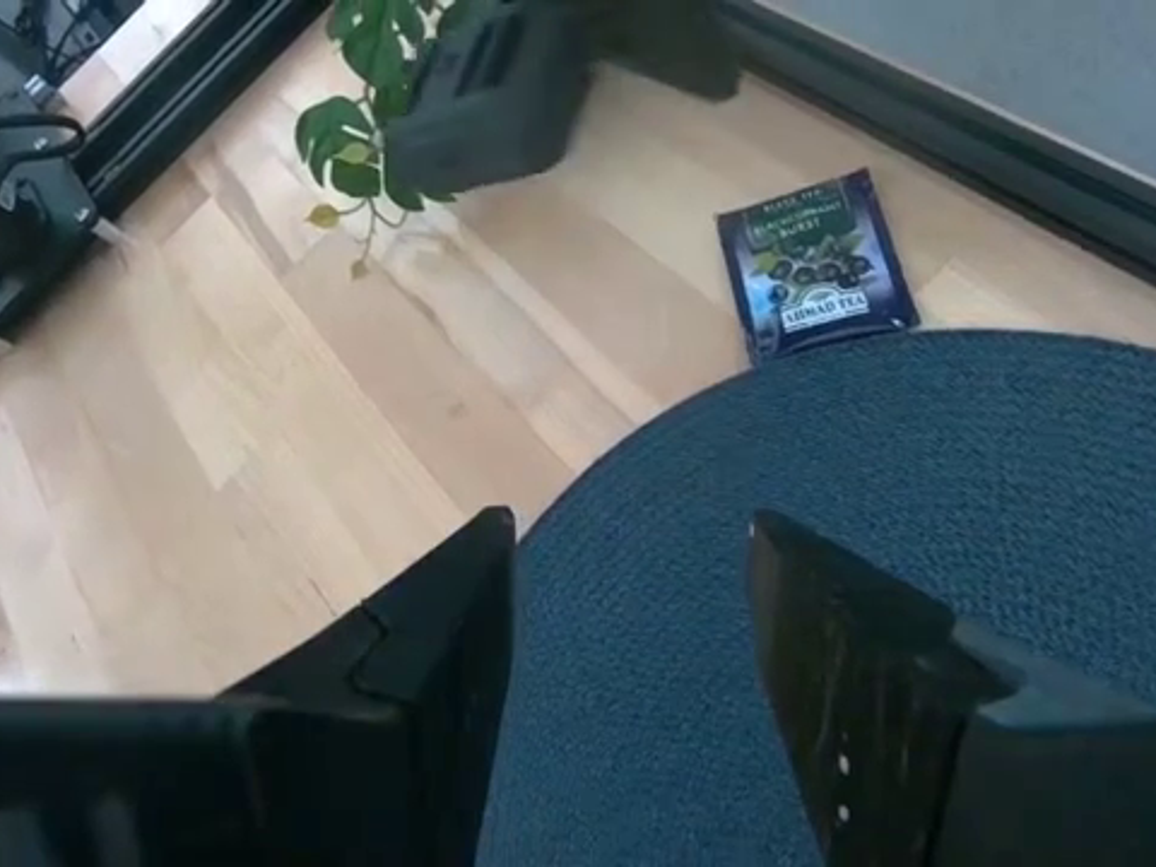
For this image, determine the depth of the dark packet. 12.3 inches
Do you know how wide the dark packet is? 2.5 inches
